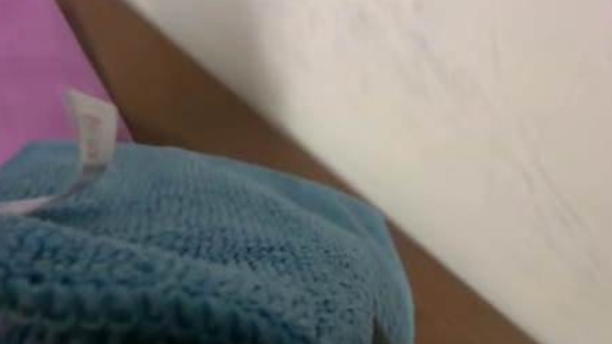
**Compute the norm of the vector from the spot at (505, 30) to the spot at (233, 154).
[A] 22.7 cm
[B] 12.0 cm
[C] 43.1 cm
[D] 6.3 cm**
A

**Find the depth of the spot at (505, 30).
[A] 30.3 cm
[B] 129.9 cm
[C] 49.3 cm
[D] 80.0 cm**
A

**Which sits closer to the camera, the spot at (420, 211) or the spot at (233, 154), in this frame?
[A] the spot at (420, 211)
[B] the spot at (233, 154)**
B

